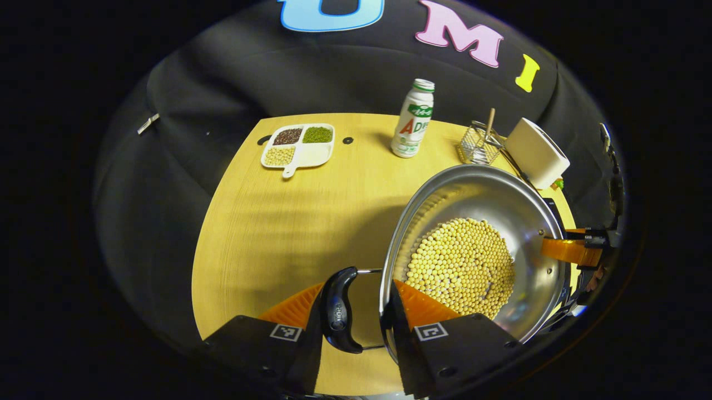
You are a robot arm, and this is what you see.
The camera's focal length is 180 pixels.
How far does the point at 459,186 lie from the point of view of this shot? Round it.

around 18 centimetres

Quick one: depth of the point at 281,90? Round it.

around 40 centimetres

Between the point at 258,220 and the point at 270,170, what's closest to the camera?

the point at 258,220

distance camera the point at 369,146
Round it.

around 40 centimetres

